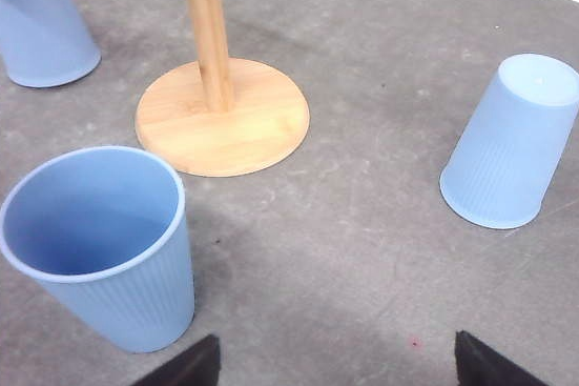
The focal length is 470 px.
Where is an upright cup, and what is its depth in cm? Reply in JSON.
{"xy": [103, 248], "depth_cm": 28.8}
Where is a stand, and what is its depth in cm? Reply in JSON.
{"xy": [222, 116], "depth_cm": 41.2}
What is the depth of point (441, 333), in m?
0.316
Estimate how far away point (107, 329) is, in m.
0.258
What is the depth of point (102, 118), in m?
0.423
